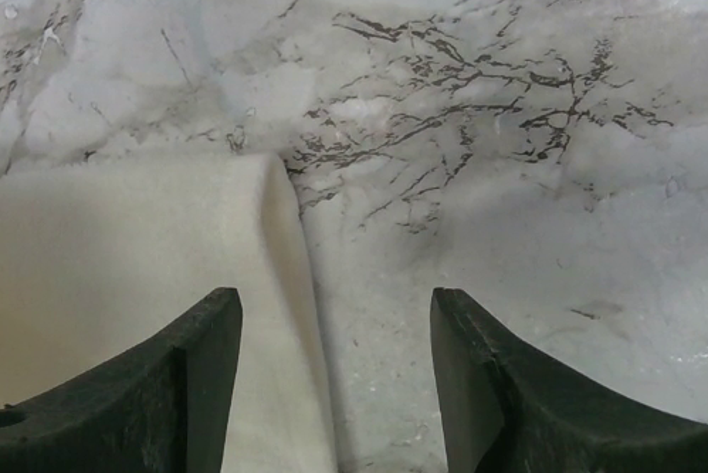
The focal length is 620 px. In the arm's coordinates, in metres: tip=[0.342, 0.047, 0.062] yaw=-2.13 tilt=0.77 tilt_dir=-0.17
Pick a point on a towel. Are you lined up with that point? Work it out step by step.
Towel: pixel (95, 245)
Going straight down, the gripper lands at: (396, 256)
Gap right in the picture ≈ -0.107 m
Gap up in the picture ≈ -0.001 m
Picture right, in the arm's axes = (cos(yaw), sin(yaw)) = (cos(-2.13), sin(-2.13)) = (-0.531, -0.848)
Picture up, in the arm's axes = (-sin(yaw), cos(yaw)) = (0.848, -0.531)
Move = gap right × picture right + gap up × picture up = -0.107 × (-0.531, -0.848) + (-0.001) × (0.848, -0.531) = (0.056, 0.091) m
Target = tip + move = (0.342, 0.047) + (0.056, 0.091) = (0.398, 0.138) m
Distance to move = √(0.056² + 0.091²) = 0.107 m
Lined up (within 0.02 m)? 0.107 ≥ 0.02, so no
